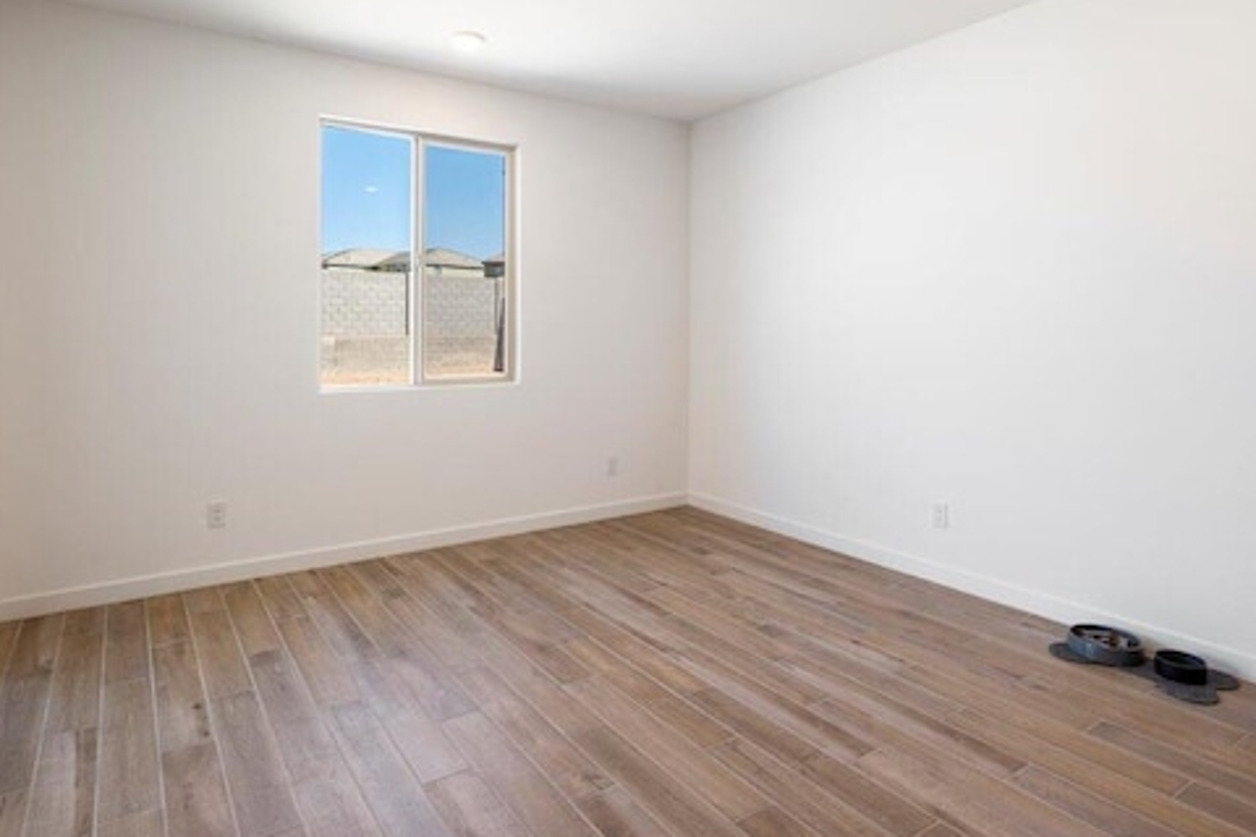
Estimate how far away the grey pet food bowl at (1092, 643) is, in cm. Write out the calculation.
Edges: (1050, 643), (1146, 656)
Actual size ≈ 36.8 cm
Size in pixels = sqrt((1146 - 1050)^2 + (656 - 643)^2) = 97 px
Focal length ≈ 740 px
Distance = focal length * actual size / size in pixels = 740 * 36.8 / 97 = 280.7 cm
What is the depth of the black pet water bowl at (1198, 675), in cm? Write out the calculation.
Edges: (1151, 656), (1222, 697)
Actual size ≈ 28.6 cm
Size in pixels = sqrt((1222 - 1151)^2 + (697 - 656)^2) = 82 px
Distance = focal length * actual size / size in pixels = 740 * 28.6 / 82 = 258.1 cm
